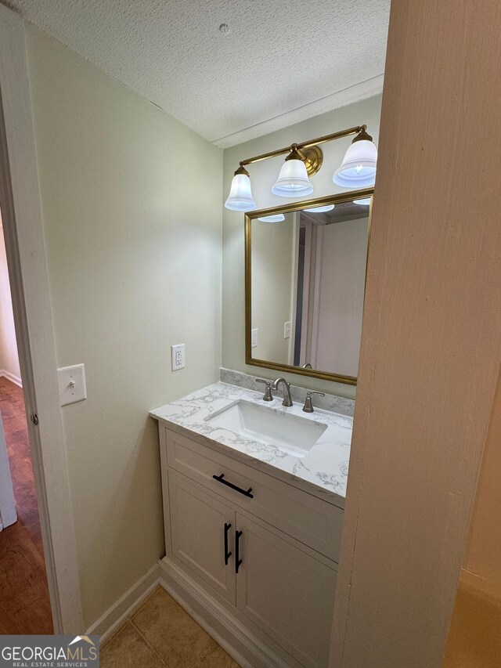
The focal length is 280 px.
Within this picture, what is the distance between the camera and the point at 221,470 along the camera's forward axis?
1073 mm

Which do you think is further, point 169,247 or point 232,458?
point 169,247

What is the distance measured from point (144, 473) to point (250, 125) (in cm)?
166

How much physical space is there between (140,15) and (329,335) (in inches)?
48.1

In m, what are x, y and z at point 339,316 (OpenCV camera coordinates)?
(0.40, -0.08, 1.26)

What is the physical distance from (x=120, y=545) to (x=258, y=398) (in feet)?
2.86

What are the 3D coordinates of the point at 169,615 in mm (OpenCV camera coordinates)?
(-368, 1277, 1267)

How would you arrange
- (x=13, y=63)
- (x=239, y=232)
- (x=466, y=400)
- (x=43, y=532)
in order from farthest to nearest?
(x=239, y=232) > (x=43, y=532) > (x=13, y=63) > (x=466, y=400)

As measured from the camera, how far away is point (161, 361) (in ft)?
4.28

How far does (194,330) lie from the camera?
145cm

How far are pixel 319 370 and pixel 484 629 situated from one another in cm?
92

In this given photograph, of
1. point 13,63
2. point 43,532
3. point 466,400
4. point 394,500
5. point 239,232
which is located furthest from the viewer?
point 239,232

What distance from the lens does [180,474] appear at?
48.3 inches

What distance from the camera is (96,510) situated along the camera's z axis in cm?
110

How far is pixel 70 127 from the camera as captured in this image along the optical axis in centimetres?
91

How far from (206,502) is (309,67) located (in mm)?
1658

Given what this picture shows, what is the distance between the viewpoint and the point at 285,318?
4.65ft

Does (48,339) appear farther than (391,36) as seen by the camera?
Yes

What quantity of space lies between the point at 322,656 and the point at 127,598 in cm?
86

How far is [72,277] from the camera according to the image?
95 centimetres

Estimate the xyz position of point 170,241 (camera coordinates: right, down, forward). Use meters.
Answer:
(-0.36, -0.42, 1.26)

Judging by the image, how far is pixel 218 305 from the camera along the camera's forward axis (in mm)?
1589

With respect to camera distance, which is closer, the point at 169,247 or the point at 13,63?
the point at 13,63
